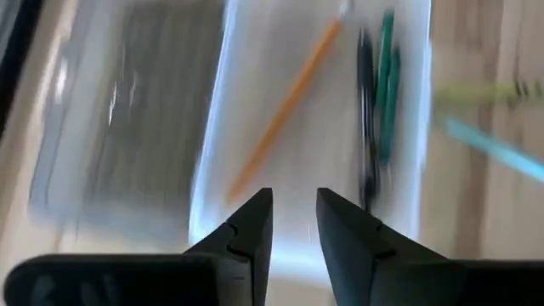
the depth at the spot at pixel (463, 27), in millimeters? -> It's roughly 202 mm from the lens.
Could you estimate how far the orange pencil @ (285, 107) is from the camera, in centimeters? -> 21.4 cm from the camera.
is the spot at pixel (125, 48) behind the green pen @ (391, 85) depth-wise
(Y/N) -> Y
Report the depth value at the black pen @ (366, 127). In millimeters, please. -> Roughly 200 mm.
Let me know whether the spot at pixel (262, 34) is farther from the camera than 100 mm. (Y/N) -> Y
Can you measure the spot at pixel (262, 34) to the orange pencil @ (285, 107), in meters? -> Approximately 0.068 m.
